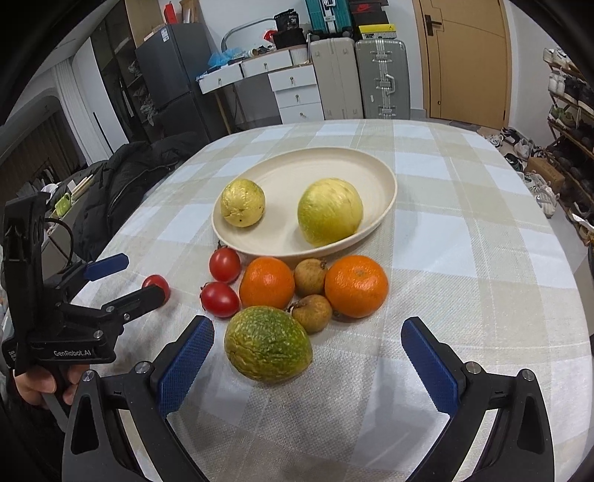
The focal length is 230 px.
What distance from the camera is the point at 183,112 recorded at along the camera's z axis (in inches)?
81.66

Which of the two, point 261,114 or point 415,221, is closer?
point 415,221

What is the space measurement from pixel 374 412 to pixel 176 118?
3245 millimetres

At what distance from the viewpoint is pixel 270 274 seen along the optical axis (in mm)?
181

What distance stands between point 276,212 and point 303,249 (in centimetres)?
8.3

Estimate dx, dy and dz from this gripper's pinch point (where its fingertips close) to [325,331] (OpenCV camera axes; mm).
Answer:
(14, 27, 56)

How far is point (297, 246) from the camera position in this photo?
250 millimetres

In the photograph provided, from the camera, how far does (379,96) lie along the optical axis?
4.748 ft

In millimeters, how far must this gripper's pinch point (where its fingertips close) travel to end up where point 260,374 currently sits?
52

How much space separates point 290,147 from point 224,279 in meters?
0.363

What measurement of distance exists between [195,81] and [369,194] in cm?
281.6

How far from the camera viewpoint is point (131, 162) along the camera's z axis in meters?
0.693

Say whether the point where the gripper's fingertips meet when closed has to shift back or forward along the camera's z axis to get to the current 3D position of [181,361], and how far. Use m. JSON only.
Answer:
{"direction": "back", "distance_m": 0.057}

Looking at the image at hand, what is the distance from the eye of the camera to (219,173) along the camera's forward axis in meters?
0.461

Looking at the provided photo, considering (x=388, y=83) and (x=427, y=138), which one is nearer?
(x=427, y=138)

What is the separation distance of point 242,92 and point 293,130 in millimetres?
2614

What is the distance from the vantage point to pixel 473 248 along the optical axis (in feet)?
0.673

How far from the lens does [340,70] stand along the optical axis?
1.366 meters

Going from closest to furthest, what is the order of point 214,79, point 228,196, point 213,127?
1. point 228,196
2. point 214,79
3. point 213,127

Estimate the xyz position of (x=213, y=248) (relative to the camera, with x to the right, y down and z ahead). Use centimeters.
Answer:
(-12.8, -1.0, 29.1)

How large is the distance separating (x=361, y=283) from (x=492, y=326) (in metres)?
0.135

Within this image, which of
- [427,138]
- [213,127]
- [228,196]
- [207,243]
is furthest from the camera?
[213,127]

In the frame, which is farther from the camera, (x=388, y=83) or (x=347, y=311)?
(x=388, y=83)

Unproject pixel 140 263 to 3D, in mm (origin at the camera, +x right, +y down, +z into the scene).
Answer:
(-283, 13, 310)

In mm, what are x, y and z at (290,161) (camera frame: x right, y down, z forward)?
(-28, -162, 368)

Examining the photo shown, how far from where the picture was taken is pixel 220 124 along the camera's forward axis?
7.906ft

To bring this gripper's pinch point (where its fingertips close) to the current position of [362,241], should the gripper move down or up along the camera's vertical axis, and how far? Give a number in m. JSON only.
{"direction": "up", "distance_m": 0.052}
